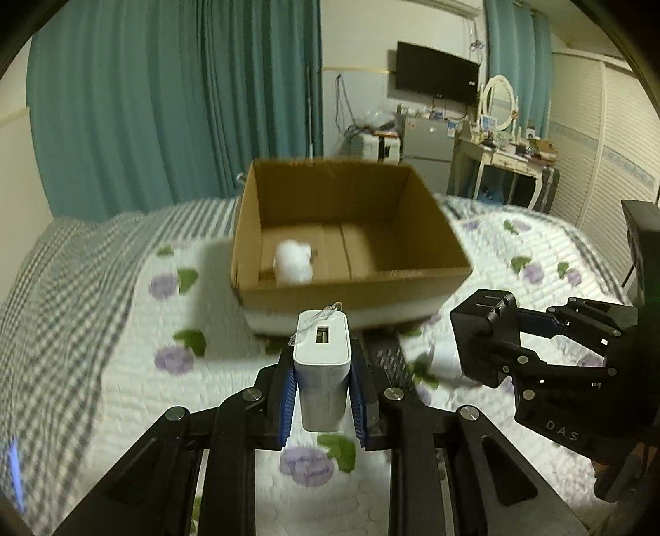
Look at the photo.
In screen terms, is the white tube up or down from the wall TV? down
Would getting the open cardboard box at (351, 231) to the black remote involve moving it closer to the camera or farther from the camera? closer
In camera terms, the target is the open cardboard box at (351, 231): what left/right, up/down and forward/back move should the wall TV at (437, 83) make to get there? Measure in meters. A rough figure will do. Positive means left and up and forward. (+0.88, -1.48, -0.99)
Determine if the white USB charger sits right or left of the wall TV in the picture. left
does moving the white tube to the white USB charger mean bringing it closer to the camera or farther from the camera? closer
